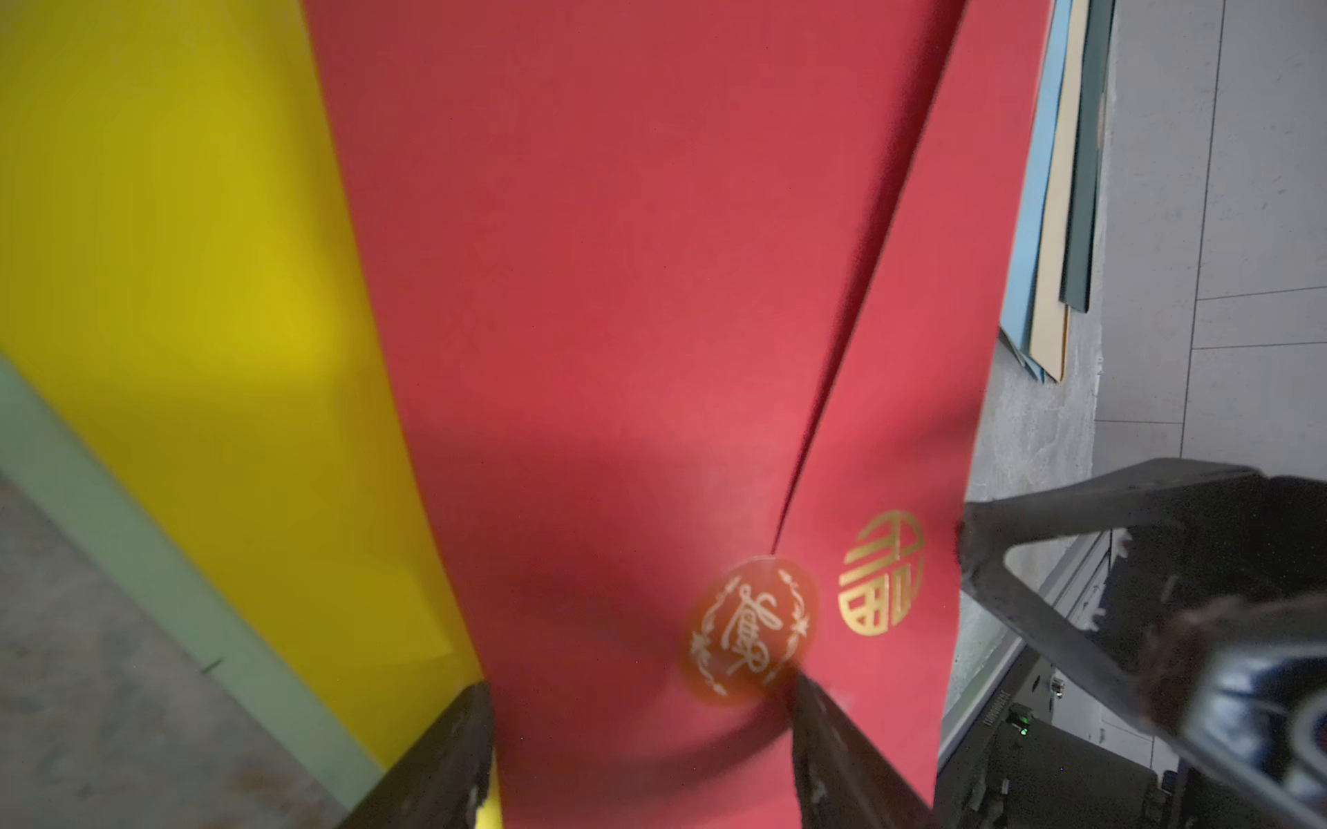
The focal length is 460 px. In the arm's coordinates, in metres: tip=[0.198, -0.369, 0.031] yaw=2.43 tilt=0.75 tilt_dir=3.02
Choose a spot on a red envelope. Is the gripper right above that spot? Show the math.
Red envelope: at (624, 177)
Where the gripper would land: (632, 681)
Gap right in the picture ≈ -0.010 m
Gap up in the picture ≈ 0.090 m
Picture right, in the arm's axes = (cos(yaw), sin(yaw)) = (cos(2.43), sin(2.43)) = (-0.757, 0.653)
Picture up, in the arm's axes = (-sin(yaw), cos(yaw)) = (-0.653, -0.757)
Move = gap right × picture right + gap up × picture up = -0.010 × (-0.757, 0.653) + 0.090 × (-0.653, -0.757) = (-0.051, -0.075) m
Goal = tip + move = (0.198, -0.369) + (-0.051, -0.075) = (0.147, -0.444) m
Distance to move = √((-0.051)² + (-0.075)²) = 0.091 m
Lined up (within 0.02 m)? 0.091 ≥ 0.02, so no
